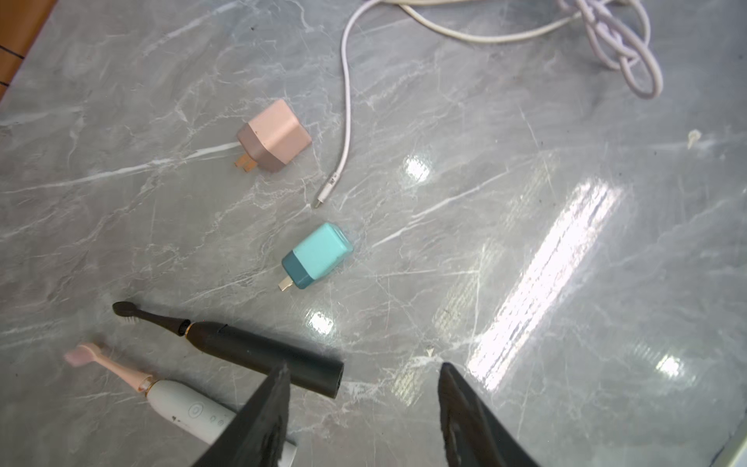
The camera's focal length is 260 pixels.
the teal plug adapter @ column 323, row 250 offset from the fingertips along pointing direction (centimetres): 9.8
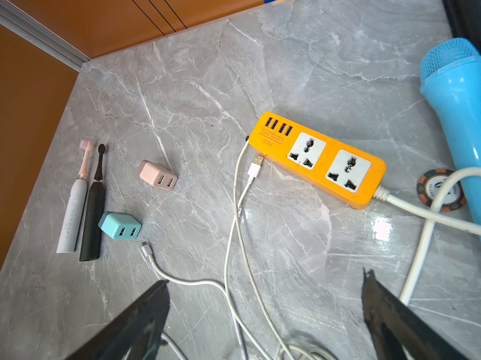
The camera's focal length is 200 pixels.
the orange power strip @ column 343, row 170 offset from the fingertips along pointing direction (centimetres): 12.9
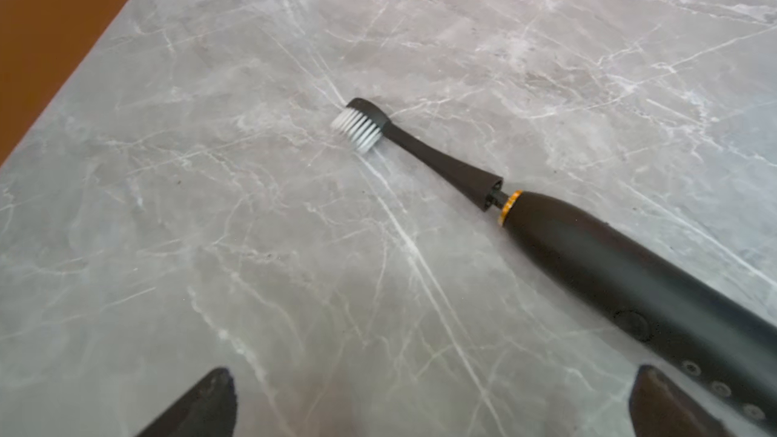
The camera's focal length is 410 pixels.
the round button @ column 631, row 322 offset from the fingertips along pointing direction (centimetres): 2.1
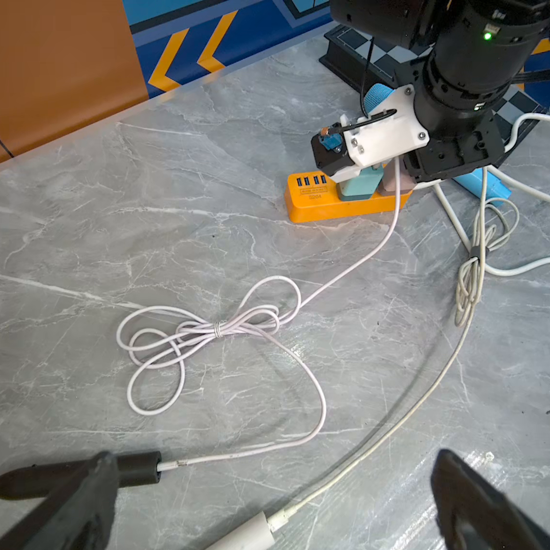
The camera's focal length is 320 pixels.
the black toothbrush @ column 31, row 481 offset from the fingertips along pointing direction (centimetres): 11.2
